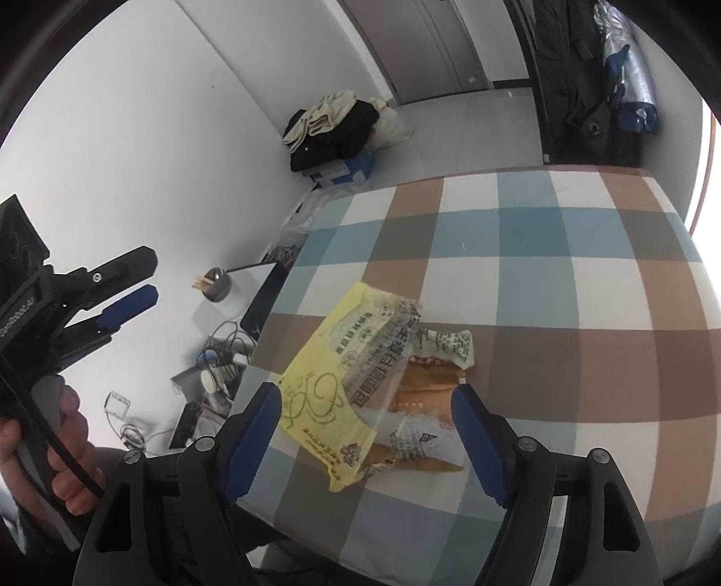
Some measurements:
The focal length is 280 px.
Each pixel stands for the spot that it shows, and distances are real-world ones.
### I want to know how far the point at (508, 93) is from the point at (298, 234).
1.89 metres

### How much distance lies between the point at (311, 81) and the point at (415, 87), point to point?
1.09 metres

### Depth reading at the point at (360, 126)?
1.04 metres

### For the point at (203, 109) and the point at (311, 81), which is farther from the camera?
the point at (311, 81)

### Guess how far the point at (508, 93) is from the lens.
1.36 metres

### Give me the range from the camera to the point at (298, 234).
1.01 metres

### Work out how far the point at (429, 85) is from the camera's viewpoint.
1.73 metres

